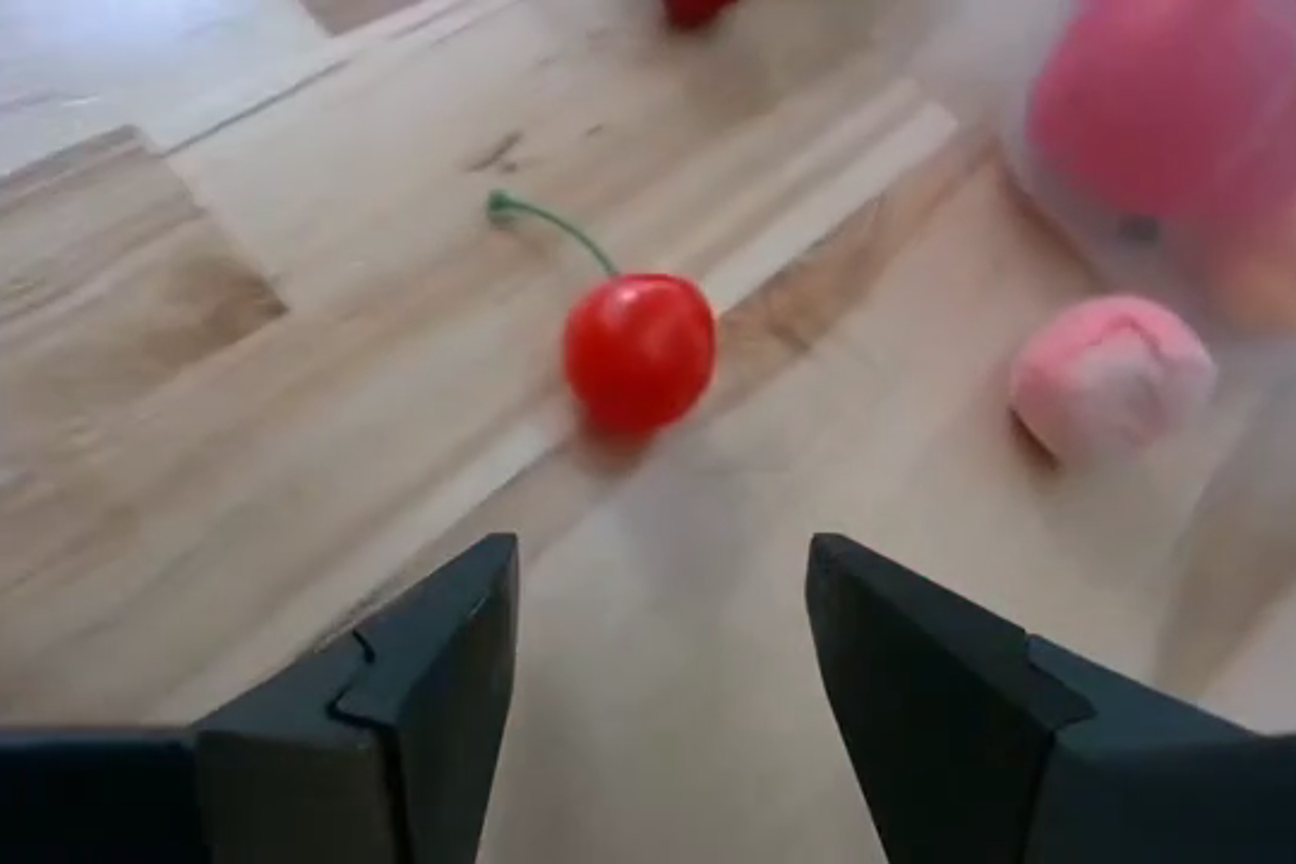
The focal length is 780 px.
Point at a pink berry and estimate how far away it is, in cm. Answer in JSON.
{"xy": [1105, 380], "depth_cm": 13.5}
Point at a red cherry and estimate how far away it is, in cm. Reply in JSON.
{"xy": [639, 354], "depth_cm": 11.8}
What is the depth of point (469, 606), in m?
0.08
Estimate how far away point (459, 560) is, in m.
0.09
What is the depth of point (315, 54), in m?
0.14
